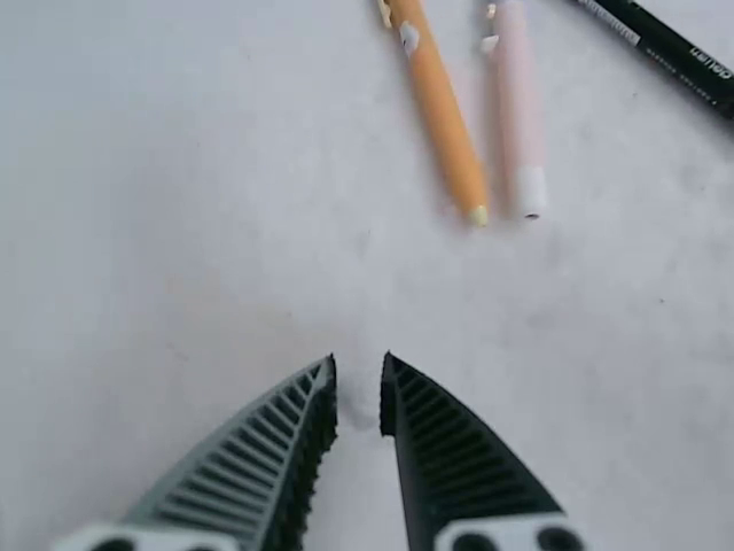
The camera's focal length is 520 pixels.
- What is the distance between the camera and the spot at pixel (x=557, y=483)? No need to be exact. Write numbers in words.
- One hundred forty-five millimetres.
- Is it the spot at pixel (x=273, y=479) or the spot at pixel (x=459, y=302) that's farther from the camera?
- The spot at pixel (x=459, y=302).
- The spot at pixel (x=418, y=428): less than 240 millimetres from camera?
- Yep.
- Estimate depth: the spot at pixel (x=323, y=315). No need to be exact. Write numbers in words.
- One hundred sixty-nine millimetres.
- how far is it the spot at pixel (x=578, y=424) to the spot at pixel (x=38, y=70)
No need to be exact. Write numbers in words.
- Two hundred forty-eight millimetres.
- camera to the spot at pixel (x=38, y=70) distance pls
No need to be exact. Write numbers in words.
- Two hundred nineteen millimetres.
